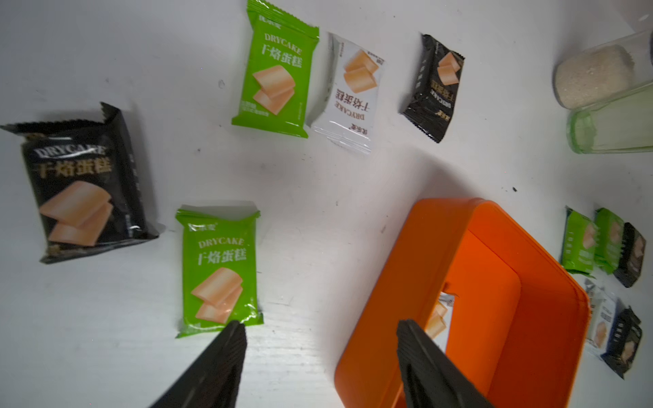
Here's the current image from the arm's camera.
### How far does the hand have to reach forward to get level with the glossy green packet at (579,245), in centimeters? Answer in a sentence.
To be level with the glossy green packet at (579,245), the gripper must still advance 17.3 cm.

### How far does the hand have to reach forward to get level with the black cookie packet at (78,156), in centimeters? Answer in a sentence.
To be level with the black cookie packet at (78,156), the gripper must still advance 5.6 cm.

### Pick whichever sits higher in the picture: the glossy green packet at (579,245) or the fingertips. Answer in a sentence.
The glossy green packet at (579,245) is higher in the picture.

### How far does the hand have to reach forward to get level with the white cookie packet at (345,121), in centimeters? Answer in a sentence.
To be level with the white cookie packet at (345,121), the gripper must still advance 12.5 cm.

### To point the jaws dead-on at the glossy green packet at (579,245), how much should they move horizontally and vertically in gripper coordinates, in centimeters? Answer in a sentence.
To line the gripper up with the glossy green packet at (579,245) in its own frame, it should move 32.8 cm to the right and 9.3 cm down.

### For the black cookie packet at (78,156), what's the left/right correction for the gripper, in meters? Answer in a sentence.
The horizontal offset in the image from the tool tip to the black cookie packet at (78,156) is 0.130 m to the left.

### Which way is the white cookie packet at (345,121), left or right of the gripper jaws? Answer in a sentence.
Horizontally, the white cookie packet at (345,121) is offset from the gripper to the right.

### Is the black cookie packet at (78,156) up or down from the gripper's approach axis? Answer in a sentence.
To aim directly at the black cookie packet at (78,156), the end effector must shift, in its own frame, up.

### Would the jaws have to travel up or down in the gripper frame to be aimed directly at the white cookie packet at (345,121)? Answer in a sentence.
In the gripper's own frame, pointing straight at the white cookie packet at (345,121) requires the gripper to move up.

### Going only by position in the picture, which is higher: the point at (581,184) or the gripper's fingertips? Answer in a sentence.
The point at (581,184) is higher in the picture.

